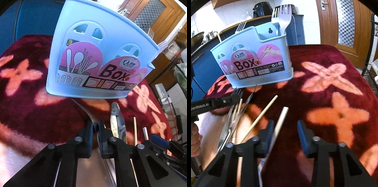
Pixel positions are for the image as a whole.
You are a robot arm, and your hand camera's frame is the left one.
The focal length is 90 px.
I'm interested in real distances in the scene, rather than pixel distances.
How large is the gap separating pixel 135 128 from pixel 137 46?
144mm

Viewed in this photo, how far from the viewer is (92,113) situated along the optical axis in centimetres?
14.2

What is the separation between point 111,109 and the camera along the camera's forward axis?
0.159 meters

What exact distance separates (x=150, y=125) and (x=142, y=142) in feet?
0.219

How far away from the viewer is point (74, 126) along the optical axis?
115 millimetres

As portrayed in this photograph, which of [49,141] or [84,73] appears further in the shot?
[84,73]

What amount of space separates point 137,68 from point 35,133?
0.577 feet

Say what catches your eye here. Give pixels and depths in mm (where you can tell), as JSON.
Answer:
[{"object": "wooden chopstick", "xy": [135, 129], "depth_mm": 149}, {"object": "red flowered cloth", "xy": [19, 93]}, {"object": "pale handle", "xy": [115, 120], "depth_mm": 140}, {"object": "blue utensil box", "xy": [98, 43], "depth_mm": 85}, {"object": "metal utensil", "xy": [84, 109], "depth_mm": 141}]

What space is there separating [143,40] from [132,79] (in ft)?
0.274

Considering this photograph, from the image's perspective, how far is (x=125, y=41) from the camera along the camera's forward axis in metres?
0.085

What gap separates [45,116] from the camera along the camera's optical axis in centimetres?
10.7

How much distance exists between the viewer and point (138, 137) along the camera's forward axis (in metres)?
0.144

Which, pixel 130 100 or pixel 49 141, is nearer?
pixel 49 141

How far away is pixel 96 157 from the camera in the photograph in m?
0.095

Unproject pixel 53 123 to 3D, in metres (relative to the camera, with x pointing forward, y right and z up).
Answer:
(0.106, -0.054, -0.039)

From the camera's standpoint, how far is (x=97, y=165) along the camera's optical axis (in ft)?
0.290

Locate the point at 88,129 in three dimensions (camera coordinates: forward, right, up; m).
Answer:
(0.093, -0.006, -0.040)

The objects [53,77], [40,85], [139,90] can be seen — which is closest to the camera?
[53,77]
